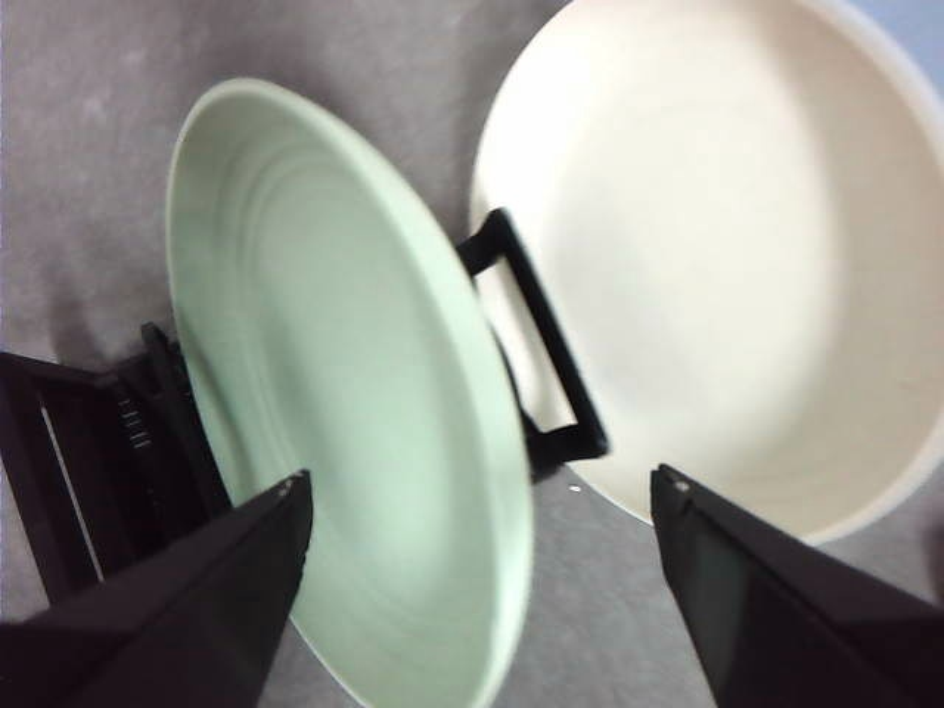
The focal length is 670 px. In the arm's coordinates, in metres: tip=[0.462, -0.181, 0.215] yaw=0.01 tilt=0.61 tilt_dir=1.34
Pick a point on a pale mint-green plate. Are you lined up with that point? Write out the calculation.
Pale mint-green plate: at (342, 353)
Where the gripper would land if lowered straight down: (476, 516)
Gap right in the picture ≈ -0.031 m
Gap up in the picture ≈ 0.052 m
Picture right, in the arm's axes = (cos(yaw), sin(yaw)) = (cos(0.01), sin(0.01)) = (1.000, 0.010)
Picture up, in the arm's axes = (-sin(yaw), cos(yaw)) = (-0.010, 1.000)
Move = gap right × picture right + gap up × picture up = -0.031 × (1.000, 0.010) + 0.052 × (-0.010, 1.000) = (-0.032, 0.052) m
New position = tip + move = (0.462, -0.181) + (-0.032, 0.052) = (0.430, -0.129) m
Length of the move = √((-0.032)² + 0.052²) = 0.061 m
Lined up (within 0.02 m)? 0.061 ≥ 0.02, so no
